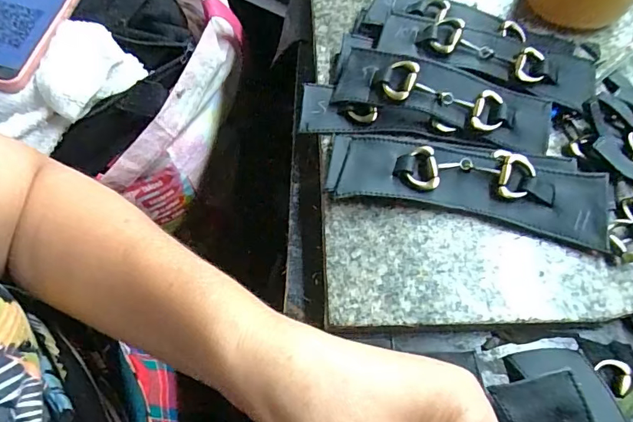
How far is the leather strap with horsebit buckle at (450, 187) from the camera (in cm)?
25.8
